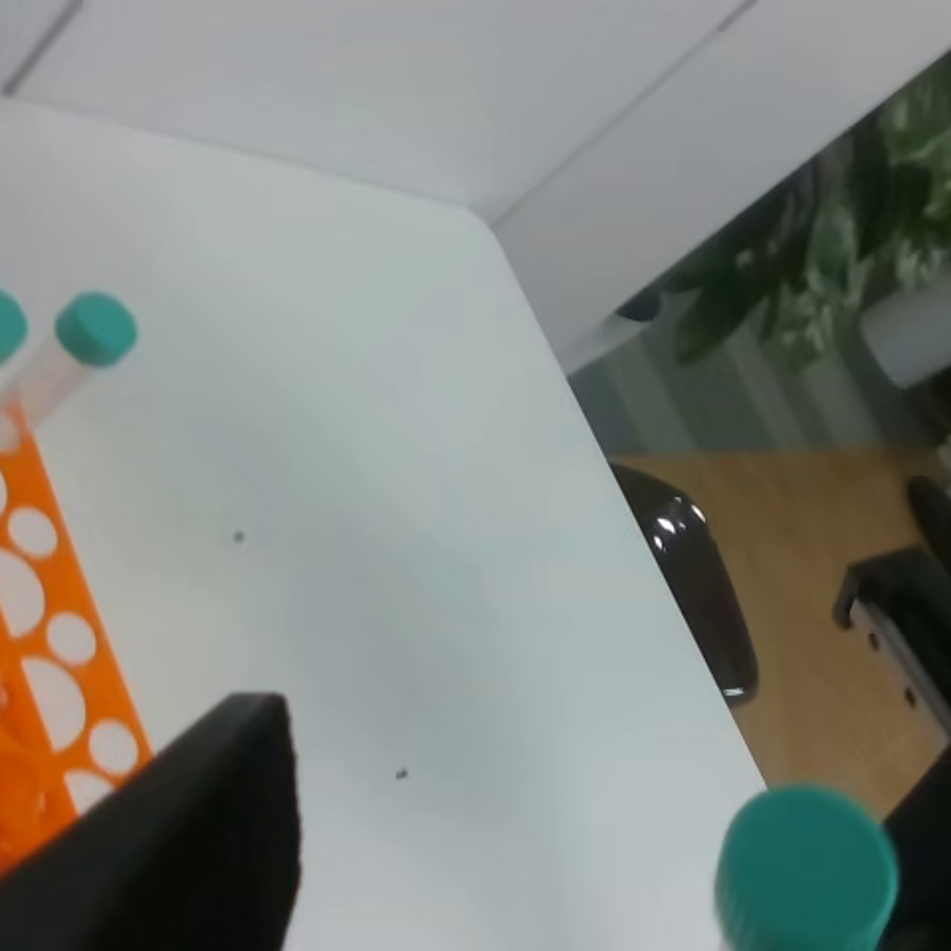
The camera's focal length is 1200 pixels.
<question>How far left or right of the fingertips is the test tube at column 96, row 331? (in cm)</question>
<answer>It comes to 15.7 centimetres to the left.</answer>
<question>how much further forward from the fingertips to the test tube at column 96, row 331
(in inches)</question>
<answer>That'd be 10.2 inches.</answer>
